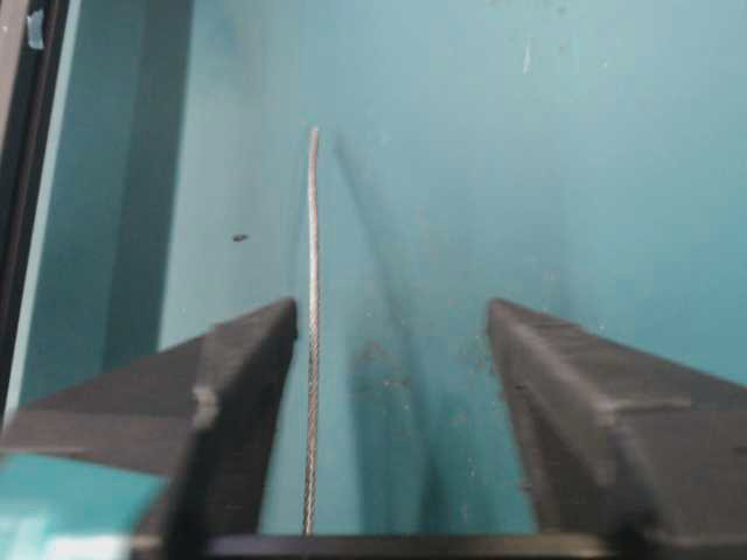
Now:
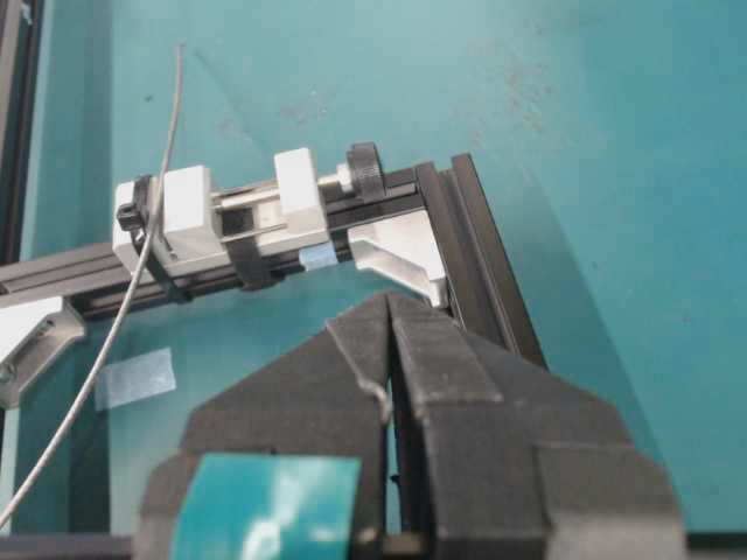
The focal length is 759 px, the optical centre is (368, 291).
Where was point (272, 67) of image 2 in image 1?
[468, 234]
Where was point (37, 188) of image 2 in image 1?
[24, 388]
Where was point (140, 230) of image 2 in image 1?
out of view
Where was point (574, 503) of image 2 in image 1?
on the gripper
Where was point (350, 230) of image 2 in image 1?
out of view
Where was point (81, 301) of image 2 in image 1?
out of view
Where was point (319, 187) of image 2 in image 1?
out of view
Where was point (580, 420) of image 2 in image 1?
on the gripper
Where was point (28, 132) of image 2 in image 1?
[15, 313]
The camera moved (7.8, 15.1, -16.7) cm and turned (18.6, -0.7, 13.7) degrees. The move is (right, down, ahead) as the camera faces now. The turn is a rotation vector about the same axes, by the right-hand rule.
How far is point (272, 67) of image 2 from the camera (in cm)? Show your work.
Same point in image 1: (468, 234)
Lens distortion: small
Without the rotation = (468, 234) rotated by (-18.6, 0.7, -13.7) degrees = (493, 458)
Parallax in y = 458 − 67 = 391 px
Pixels from centre = 458 − 291 = 167 px
Depth = (focal length × move down − pixels from centre × move ahead) / parallax = (759 × 15.1 − 167 × (-16.7)) / 391 = (11460.9 − (-2788.9)) / 391 = 14249.8 / 391 = 36.4 cm
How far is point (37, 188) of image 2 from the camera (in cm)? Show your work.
Same point in image 1: (24, 388)
Lens distortion: small
Without the rotation = (24, 388) rotated by (-18.6, 0.7, -13.7) degrees = (62, 747)
Parallax in y = 747 − 188 = 559 px
Pixels from centre = 747 − 291 = 456 px
Depth = (focal length × move down − pixels from centre × move ahead) / parallax = (759 × 15.1 − 456 × (-16.7)) / 559 = (11460.9 − (-7615.2)) / 559 = 19076.1 / 559 = 34.1 cm
